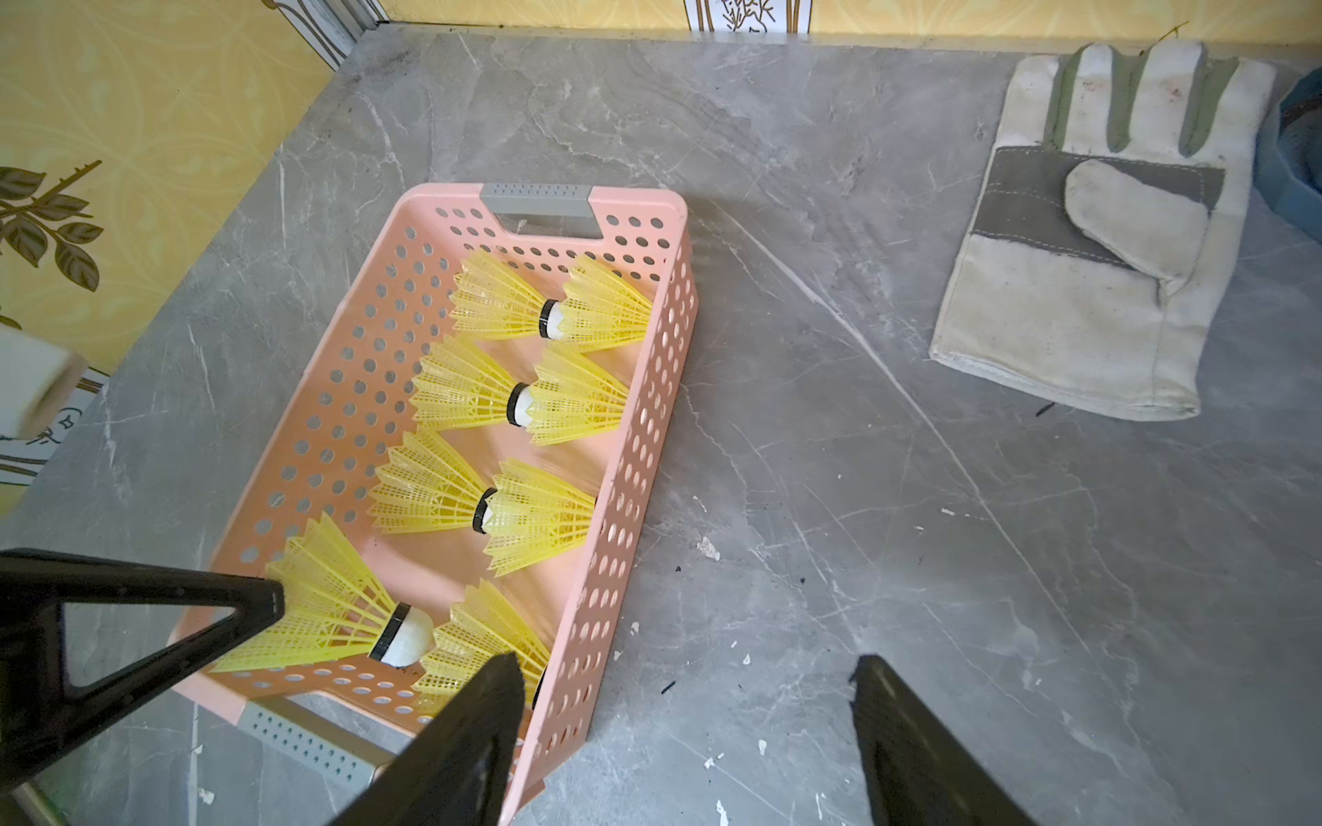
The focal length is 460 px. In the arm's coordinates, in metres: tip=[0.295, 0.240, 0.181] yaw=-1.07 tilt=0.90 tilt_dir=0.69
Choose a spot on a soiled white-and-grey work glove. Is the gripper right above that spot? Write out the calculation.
Soiled white-and-grey work glove: at (1095, 265)
Spot straight below the gripper: (752, 656)
Error right in the picture ≈ 0.217 m
Error up in the picture ≈ 0.201 m
Picture right, in the arm's axes = (cos(yaw), sin(yaw)) = (cos(-1.07), sin(-1.07)) = (0.480, -0.877)
Picture up, in the arm's axes = (-sin(yaw), cos(yaw)) = (0.877, 0.480)
Move = error right × picture right + error up × picture up = 0.217 × (0.480, -0.877) + 0.201 × (0.877, 0.480) = (0.280, -0.094) m
Goal = tip + move = (0.295, 0.240) + (0.280, -0.094) = (0.575, 0.146) m
Distance to move = √(0.280² + (-0.094)²) = 0.295 m
Lined up (within 0.02 m)? 0.295 ≥ 0.02, so no
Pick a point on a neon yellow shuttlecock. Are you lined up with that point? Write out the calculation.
Neon yellow shuttlecock: at (580, 397)
Spot straight below the gripper: (752, 656)
Error right in the picture ≈ -0.093 m
Error up in the picture ≈ 0.133 m
Picture right, in the arm's axes = (cos(yaw), sin(yaw)) = (cos(-1.07), sin(-1.07)) = (0.480, -0.877)
Picture up, in the arm's axes = (-sin(yaw), cos(yaw)) = (0.877, 0.480)
Move = error right × picture right + error up × picture up = -0.093 × (0.480, -0.877) + 0.133 × (0.877, 0.480) = (0.072, 0.145) m
Goal = tip + move = (0.295, 0.240) + (0.072, 0.145) = (0.367, 0.385) m
Distance to move = √(0.072² + 0.145²) = 0.162 m
Lined up (within 0.02 m)? 0.162 ≥ 0.02, so no
